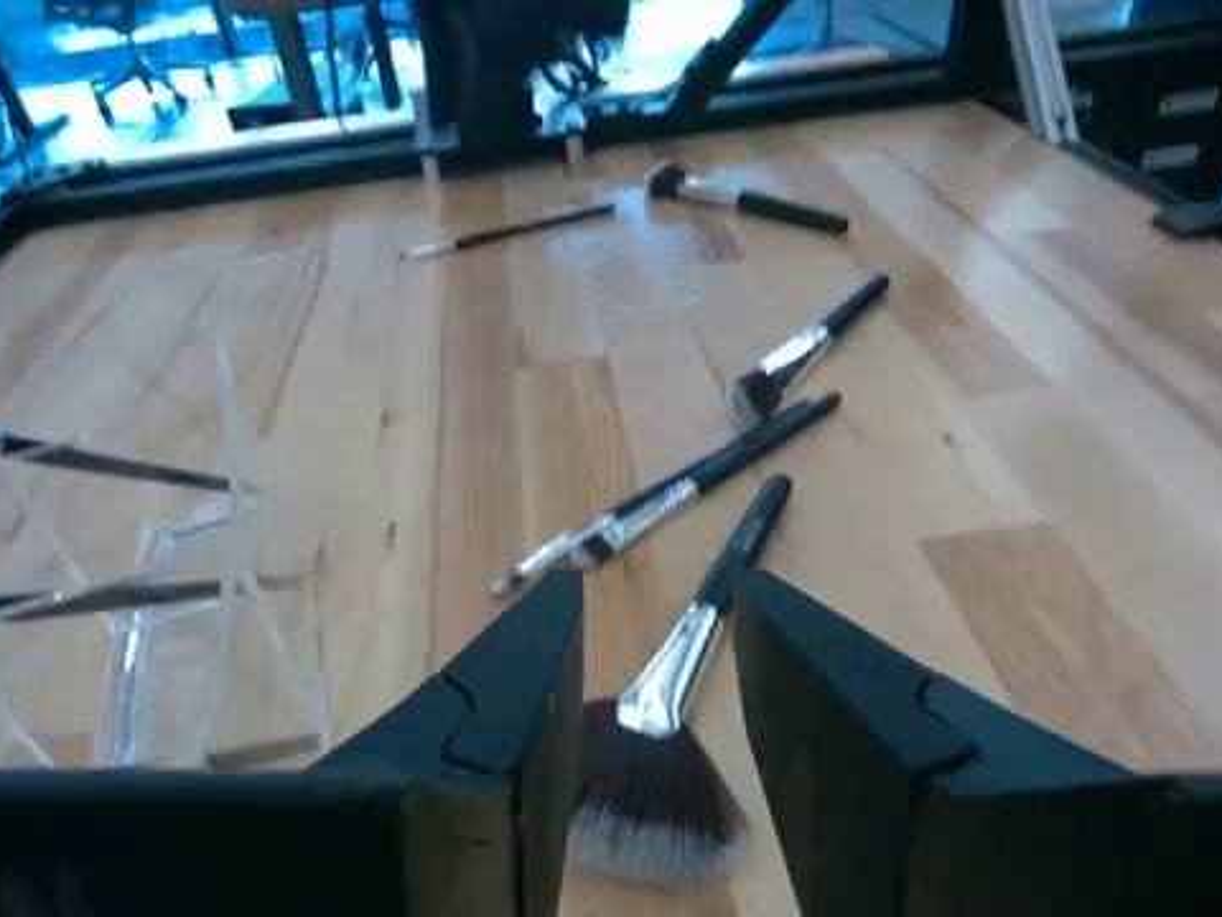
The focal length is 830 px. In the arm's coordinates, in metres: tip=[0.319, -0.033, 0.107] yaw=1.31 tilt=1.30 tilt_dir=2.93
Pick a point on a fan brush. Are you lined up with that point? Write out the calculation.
Fan brush: at (655, 762)
Going straight down, the gripper lands: below the image
Offset right in the image: about -0.010 m
Offset up in the image: about 0.056 m
Image right, in the arm's axes = (cos(yaw), sin(yaw)) = (cos(1.31), sin(1.31)) = (0.258, 0.966)
Image up, in the arm's axes = (-sin(yaw), cos(yaw)) = (-0.966, 0.258)
Move = offset right * image right + offset up * image up = -0.010 * (0.258, 0.966) + 0.056 * (-0.966, 0.258) = (-0.057, 0.005) m
New position = tip + move = (0.319, -0.033) + (-0.057, 0.005) = (0.262, -0.028) m
Length of the move = sqrt((-0.057)^2 + 0.005^2) = 0.057 m
Lined up (within 0.02 m)? 0.057 >= 0.02, so no
